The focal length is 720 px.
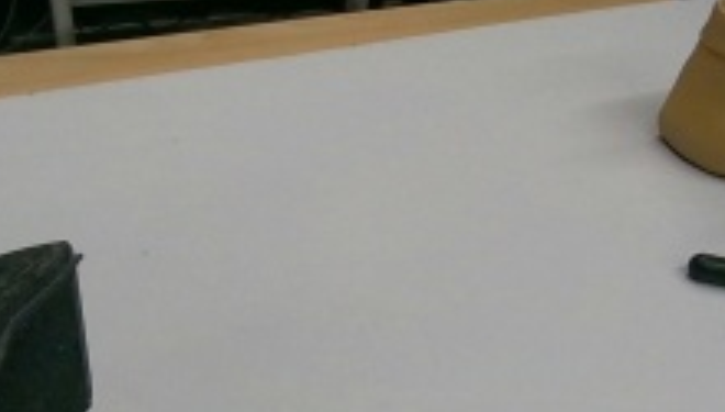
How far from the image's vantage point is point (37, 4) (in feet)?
5.274

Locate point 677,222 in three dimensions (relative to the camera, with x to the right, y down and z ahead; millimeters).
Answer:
(152, 8, 344)

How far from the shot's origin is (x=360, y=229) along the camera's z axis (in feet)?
1.040

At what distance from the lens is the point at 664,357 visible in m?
0.269

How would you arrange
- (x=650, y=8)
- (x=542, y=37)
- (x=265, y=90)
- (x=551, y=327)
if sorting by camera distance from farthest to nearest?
(x=650, y=8), (x=542, y=37), (x=265, y=90), (x=551, y=327)

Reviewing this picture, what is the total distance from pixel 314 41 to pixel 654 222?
0.279 m

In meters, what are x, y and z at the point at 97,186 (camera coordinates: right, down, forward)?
(-0.120, -0.009, 0.323)

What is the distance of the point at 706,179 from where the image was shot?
1.248 feet

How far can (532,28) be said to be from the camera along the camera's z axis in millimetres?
534

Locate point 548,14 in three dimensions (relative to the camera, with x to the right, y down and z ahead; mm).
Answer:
(157, -160, 608)

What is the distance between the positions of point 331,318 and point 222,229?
6.9cm

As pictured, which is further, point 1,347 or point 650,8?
point 650,8

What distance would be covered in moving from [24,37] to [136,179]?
1.519 m

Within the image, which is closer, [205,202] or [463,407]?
[463,407]

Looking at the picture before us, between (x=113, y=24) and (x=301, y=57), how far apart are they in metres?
1.366

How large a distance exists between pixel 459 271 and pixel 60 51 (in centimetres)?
32.3

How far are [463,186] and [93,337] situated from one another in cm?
18.6

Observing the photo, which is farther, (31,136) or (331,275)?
(31,136)

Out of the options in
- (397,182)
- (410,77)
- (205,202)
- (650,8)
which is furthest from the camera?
(650,8)

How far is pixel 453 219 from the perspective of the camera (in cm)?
33.0

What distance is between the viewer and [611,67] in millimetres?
487

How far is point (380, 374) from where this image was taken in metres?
0.249

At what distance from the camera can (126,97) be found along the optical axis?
0.394 m
